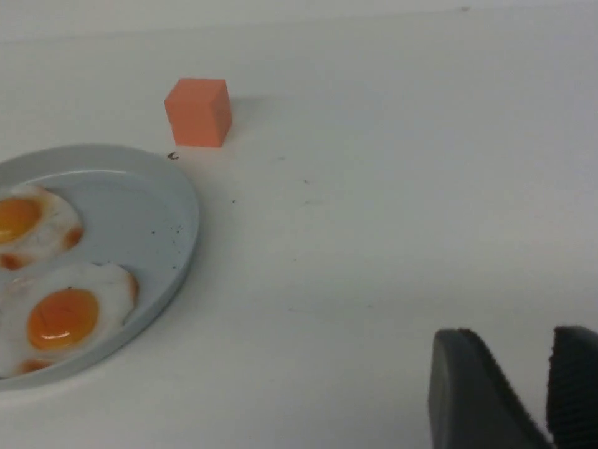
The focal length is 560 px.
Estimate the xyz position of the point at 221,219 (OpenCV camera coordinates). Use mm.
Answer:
(-49, -3, 352)

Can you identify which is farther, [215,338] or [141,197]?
[141,197]

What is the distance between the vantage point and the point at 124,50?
1.747ft

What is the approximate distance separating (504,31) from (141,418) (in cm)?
42.7

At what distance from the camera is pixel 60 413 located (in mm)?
263

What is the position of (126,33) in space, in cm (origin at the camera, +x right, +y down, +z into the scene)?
(-17.0, -18.7, 55.7)

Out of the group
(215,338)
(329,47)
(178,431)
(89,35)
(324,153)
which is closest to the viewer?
(178,431)

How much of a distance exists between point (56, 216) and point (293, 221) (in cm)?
14.9

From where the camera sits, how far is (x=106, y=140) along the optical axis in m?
0.43

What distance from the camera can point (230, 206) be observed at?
1.182 feet

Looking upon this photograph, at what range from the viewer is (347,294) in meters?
0.30

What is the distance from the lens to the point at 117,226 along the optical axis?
1.158ft

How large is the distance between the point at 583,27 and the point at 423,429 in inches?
15.68

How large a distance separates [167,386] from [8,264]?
0.14 m

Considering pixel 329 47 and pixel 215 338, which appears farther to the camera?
pixel 329 47

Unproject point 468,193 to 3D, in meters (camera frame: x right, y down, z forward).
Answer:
(0.104, -0.019, 0.350)

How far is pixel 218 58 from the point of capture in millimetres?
507

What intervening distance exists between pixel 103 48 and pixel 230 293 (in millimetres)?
343

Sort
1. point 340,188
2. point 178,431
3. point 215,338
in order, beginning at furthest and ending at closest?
1. point 340,188
2. point 215,338
3. point 178,431

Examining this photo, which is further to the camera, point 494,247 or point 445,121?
point 445,121

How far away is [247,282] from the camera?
12.30 inches

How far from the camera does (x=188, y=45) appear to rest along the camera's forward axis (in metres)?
0.53

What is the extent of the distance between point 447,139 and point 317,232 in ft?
0.41
